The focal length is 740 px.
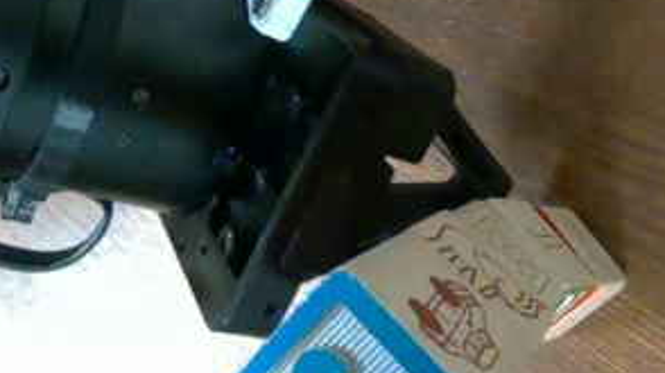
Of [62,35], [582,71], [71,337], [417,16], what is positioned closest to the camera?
[62,35]

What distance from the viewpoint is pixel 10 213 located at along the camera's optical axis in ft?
0.529

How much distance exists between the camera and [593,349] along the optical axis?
0.748 ft

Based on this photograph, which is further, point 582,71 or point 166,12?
point 582,71

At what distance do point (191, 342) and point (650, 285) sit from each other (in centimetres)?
19.6

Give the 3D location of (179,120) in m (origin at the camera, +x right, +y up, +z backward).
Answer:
(-0.030, 0.013, -0.148)

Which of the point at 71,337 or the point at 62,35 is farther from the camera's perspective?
the point at 71,337

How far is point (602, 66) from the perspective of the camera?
232mm

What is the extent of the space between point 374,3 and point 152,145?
15.9cm

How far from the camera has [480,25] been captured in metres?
0.257

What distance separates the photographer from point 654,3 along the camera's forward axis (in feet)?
0.734

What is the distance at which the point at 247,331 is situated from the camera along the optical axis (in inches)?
5.92

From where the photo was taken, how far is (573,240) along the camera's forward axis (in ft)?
0.693

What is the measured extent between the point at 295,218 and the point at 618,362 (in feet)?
0.440

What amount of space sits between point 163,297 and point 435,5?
0.588 ft

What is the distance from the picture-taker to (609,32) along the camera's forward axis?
23.1cm

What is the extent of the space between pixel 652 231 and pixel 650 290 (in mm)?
18

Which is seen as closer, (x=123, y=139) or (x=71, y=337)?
(x=123, y=139)

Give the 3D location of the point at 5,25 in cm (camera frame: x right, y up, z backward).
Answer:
(-5.7, 2.8, -12.8)

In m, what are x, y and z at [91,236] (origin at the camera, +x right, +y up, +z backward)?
(-0.114, -0.023, -0.352)

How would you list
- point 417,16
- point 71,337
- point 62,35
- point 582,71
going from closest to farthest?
point 62,35 → point 582,71 → point 417,16 → point 71,337

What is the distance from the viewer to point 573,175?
0.235m

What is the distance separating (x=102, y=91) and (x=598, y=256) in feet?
0.498
